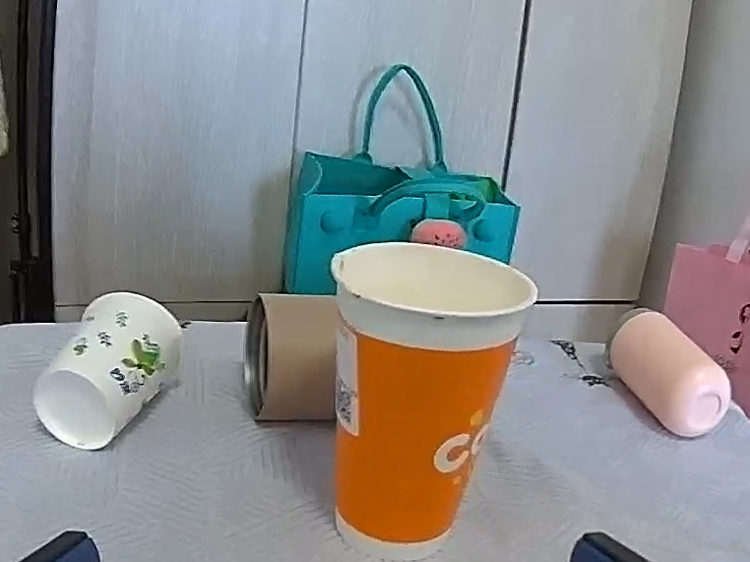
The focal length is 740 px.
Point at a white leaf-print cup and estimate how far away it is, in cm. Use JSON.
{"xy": [107, 381], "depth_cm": 37.6}
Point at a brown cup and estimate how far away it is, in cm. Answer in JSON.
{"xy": [289, 371], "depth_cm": 40.7}
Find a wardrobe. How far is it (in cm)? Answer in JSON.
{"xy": [368, 7], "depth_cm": 96.4}
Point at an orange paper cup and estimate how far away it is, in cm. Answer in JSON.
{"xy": [422, 401], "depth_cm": 29.4}
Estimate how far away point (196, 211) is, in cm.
103.2
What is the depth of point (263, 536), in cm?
34.5
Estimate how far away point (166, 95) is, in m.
0.951
